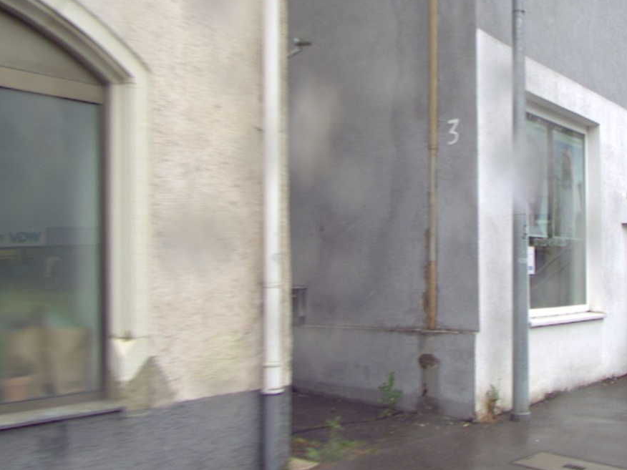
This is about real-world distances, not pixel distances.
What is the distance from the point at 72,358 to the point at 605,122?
739 cm

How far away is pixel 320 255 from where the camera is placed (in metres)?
7.82

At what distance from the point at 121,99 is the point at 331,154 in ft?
12.3

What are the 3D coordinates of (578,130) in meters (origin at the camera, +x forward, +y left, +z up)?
(9.17, -3.51, 1.33)

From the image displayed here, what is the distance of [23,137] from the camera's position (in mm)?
4042

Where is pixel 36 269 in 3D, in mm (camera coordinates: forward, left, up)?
(4458, 1655, -204)

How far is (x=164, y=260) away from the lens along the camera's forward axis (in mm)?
4313

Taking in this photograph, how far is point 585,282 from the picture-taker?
903 cm

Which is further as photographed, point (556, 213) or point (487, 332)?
point (556, 213)

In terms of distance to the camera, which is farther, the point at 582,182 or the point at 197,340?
the point at 582,182

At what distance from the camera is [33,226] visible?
4.04 meters

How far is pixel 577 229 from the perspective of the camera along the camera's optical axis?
29.9ft

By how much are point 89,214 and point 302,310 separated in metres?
3.76

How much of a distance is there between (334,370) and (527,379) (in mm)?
2041

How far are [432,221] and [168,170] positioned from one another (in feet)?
10.7

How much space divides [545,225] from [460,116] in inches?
113

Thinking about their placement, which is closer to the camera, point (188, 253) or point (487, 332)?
point (188, 253)

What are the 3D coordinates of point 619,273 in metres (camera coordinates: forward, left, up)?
(9.24, -4.13, -0.50)

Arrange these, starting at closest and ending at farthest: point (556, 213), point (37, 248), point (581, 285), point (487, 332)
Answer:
point (37, 248) < point (487, 332) < point (556, 213) < point (581, 285)

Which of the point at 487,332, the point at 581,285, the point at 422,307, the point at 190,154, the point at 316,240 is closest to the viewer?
the point at 190,154

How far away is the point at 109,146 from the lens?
14.0 feet

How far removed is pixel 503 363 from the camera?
680cm

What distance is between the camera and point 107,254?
426 centimetres
